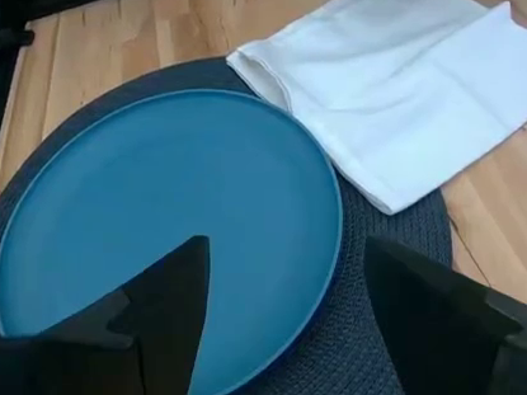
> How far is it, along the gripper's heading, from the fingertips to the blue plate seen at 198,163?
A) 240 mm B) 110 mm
A
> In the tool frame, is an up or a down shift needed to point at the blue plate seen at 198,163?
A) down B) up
A
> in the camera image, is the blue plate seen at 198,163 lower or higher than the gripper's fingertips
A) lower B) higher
B
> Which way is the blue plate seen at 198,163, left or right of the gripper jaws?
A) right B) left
B
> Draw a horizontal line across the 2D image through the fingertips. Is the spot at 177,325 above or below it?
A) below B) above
A
